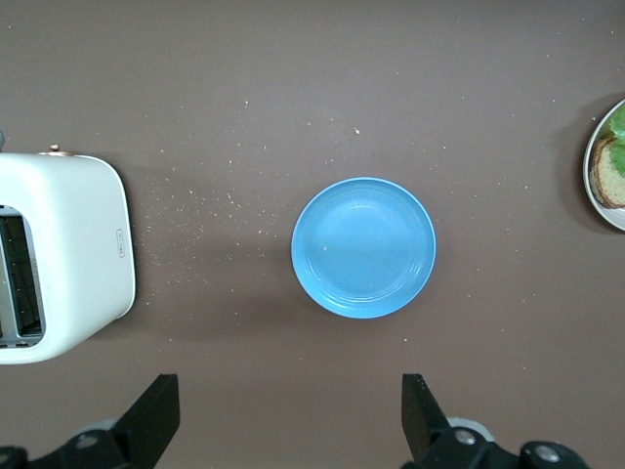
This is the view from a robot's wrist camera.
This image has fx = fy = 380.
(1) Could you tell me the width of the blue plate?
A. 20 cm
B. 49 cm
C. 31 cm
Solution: A
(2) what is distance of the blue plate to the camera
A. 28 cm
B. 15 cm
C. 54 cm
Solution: C
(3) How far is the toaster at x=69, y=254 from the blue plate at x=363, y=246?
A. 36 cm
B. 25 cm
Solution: A
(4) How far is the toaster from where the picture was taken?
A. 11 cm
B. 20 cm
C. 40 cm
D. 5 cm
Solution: C
